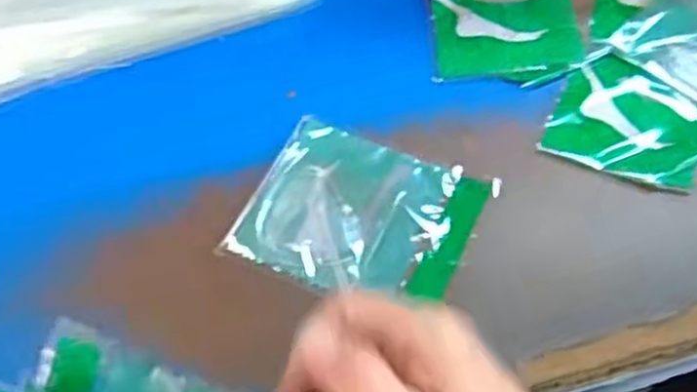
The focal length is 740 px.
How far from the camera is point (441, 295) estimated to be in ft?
1.40

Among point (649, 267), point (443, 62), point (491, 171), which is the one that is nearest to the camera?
point (649, 267)

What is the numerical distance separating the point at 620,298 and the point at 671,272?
0.03 metres

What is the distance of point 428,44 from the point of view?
520mm

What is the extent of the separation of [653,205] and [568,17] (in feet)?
0.52

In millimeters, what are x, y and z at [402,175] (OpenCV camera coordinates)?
(34, -14, 471)

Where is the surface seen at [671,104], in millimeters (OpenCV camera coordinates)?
(214, -60, 468)

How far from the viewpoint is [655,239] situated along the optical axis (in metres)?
0.42

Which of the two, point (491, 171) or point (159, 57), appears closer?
point (491, 171)

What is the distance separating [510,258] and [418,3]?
0.21 m

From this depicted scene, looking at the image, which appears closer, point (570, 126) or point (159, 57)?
point (570, 126)

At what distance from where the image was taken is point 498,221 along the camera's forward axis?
447mm

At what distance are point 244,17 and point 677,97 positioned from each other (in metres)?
0.31

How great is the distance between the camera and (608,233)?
427 mm

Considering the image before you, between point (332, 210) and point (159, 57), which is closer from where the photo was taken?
point (332, 210)

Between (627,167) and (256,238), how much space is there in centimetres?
23.1

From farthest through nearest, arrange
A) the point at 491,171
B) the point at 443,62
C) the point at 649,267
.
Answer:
the point at 443,62
the point at 491,171
the point at 649,267

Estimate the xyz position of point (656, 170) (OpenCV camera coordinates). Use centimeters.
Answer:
(19.2, -1.6, 44.2)

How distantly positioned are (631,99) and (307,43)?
0.23 meters

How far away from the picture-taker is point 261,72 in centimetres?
57.2

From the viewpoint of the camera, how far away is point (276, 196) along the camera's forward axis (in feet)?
1.54

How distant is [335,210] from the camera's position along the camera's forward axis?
18.28 inches

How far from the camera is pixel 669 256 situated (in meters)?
0.42
